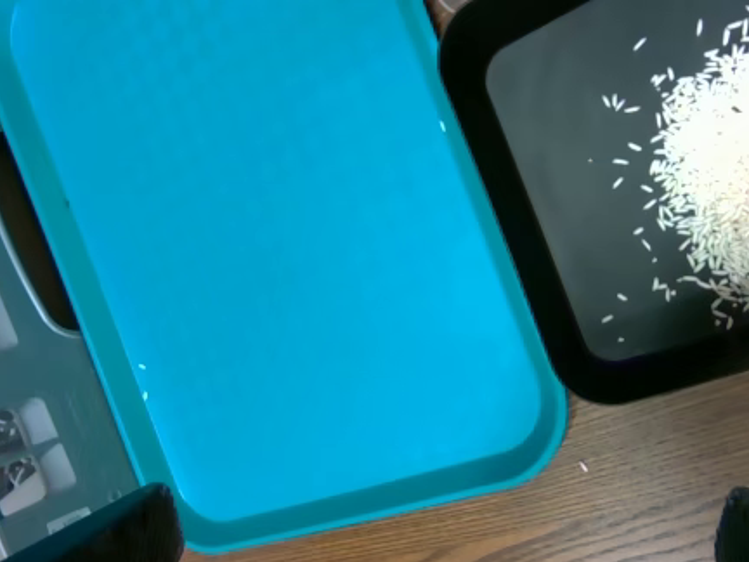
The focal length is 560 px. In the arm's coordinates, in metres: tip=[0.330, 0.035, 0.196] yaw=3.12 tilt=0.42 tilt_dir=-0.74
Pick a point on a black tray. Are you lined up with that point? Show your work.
Black tray: at (526, 84)
Going straight down, the gripper lands at: (576, 320)
Offset right in the image ~ -0.027 m
Offset up in the image ~ 0.115 m
Image right, in the arm's axes = (cos(yaw), sin(yaw)) = (cos(3.12), sin(3.12)) = (-1.000, 0.022)
Image up, in the arm's axes = (-sin(yaw), cos(yaw)) = (-0.022, -1.000)
Move = offset right * image right + offset up * image up = -0.027 * (-1.000, 0.022) + 0.115 * (-0.022, -1.000) = (0.024, -0.116) m
Goal = tip + move = (0.330, 0.035) + (0.024, -0.116) = (0.354, -0.081) m
Distance to move = sqrt(0.024**2 + (-0.116)**2) = 0.118 m
Lined up (within 0.02 m)? 0.118 >= 0.02, so no
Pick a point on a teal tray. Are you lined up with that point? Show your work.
Teal tray: at (337, 396)
Going straight down, the gripper lands at: (576, 320)
Offset right in the image ~ -0.139 m
Offset up in the image ~ -0.055 m
Image right, in the arm's axes = (cos(yaw), sin(yaw)) = (cos(3.12), sin(3.12)) = (-1.000, 0.022)
Image up, in the arm's axes = (-sin(yaw), cos(yaw)) = (-0.022, -1.000)
Move = offset right * image right + offset up * image up = -0.139 * (-1.000, 0.022) + (-0.055) * (-0.022, -1.000) = (0.140, 0.052) m
Goal = tip + move = (0.330, 0.035) + (0.140, 0.052) = (0.470, 0.087) m
Distance to move = sqrt(0.140**2 + 0.052**2) = 0.149 m
Lined up (within 0.02 m)? 0.149 >= 0.02, so no
